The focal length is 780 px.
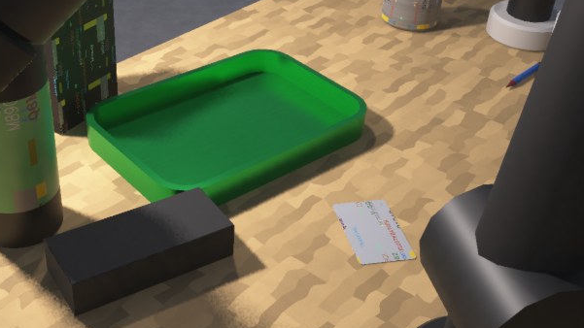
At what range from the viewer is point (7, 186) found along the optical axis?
638mm

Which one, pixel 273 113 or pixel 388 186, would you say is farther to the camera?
pixel 273 113

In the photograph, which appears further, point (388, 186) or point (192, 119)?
point (192, 119)

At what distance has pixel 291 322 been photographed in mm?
636

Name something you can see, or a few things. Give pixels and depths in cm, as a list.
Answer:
- card (373,232): 73.6 cm
- pen (524,75): 100.1 cm

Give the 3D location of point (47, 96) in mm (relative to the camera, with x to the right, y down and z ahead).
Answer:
(-201, -55, 627)

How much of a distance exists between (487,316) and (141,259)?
28.8 cm

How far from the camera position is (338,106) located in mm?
902

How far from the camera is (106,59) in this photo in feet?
2.775

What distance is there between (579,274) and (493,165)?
39.0 centimetres

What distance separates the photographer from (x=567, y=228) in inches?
17.51

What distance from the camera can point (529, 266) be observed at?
0.463 m

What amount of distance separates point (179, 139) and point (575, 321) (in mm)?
477

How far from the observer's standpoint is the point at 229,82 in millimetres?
940

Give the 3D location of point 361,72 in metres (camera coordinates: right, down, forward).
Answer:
(0.089, -0.117, 0.992)

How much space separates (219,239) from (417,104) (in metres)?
0.366

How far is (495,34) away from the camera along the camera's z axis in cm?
108.7
